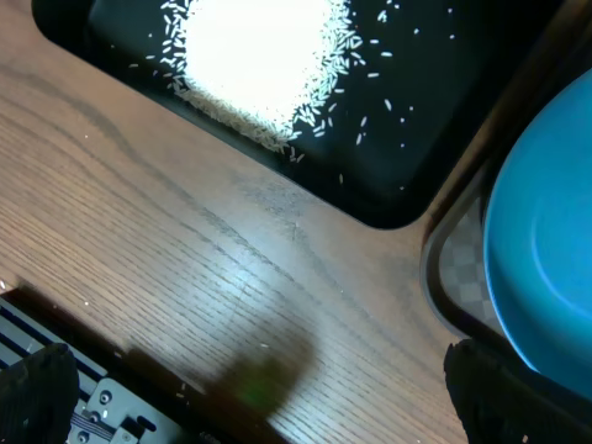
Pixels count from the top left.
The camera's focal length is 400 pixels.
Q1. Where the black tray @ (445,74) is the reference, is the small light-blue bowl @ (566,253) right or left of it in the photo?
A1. right

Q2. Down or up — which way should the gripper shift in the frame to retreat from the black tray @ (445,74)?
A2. down

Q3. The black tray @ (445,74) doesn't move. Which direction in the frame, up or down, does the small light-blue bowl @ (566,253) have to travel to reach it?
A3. up

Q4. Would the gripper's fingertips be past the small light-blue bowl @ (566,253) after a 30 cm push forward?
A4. yep

